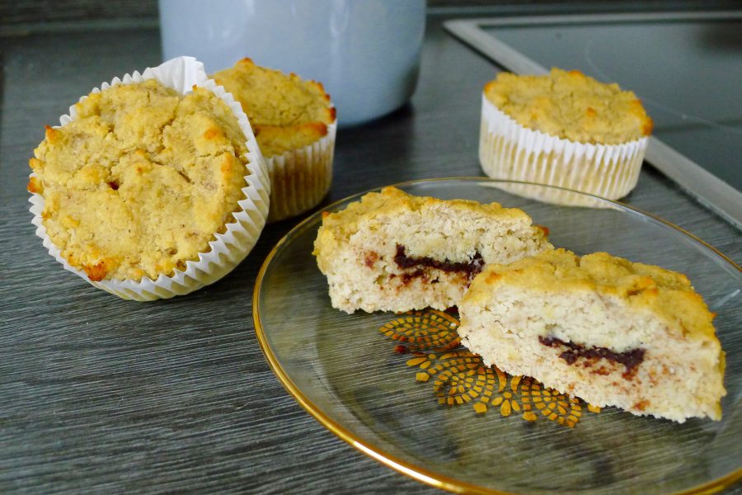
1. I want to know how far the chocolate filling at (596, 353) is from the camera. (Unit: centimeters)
about 25.7 centimeters
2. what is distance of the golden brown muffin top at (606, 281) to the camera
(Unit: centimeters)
about 25.6 centimeters
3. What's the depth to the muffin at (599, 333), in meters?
about 0.255 meters
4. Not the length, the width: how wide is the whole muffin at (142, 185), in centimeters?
about 6.4 centimeters
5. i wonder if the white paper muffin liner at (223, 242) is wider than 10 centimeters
no
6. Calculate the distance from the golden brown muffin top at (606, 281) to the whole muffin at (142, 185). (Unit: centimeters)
about 13.0 centimeters
